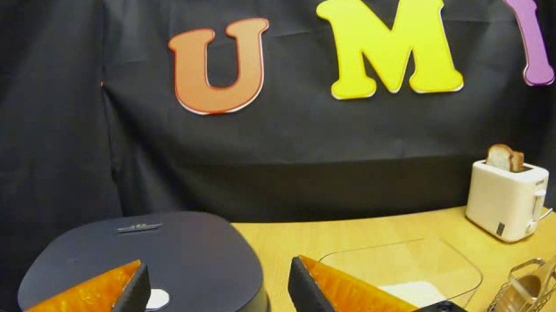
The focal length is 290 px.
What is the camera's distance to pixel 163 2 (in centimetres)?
72.4

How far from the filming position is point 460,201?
0.631 m

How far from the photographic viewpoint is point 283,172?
2.286 ft

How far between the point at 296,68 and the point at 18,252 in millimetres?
1009

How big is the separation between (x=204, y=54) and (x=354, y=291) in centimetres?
75.1

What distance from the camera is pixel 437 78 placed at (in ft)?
1.824

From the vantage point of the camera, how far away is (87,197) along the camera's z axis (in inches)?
28.93

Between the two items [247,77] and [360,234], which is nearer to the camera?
[360,234]

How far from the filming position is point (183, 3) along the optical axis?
2.334ft

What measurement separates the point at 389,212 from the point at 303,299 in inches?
24.90

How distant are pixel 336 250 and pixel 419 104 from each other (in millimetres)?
398

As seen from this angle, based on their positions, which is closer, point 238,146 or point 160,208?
point 238,146

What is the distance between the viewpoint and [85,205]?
729 millimetres

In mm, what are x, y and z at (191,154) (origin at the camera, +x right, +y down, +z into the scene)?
(-232, -3, 739)

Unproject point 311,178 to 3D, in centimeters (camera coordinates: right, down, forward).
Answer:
(8.1, 6.2, 68.7)

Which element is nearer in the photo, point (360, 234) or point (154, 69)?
point (360, 234)

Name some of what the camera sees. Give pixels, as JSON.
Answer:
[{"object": "rice cooker", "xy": [153, 296]}]

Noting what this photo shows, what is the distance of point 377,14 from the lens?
0.566m
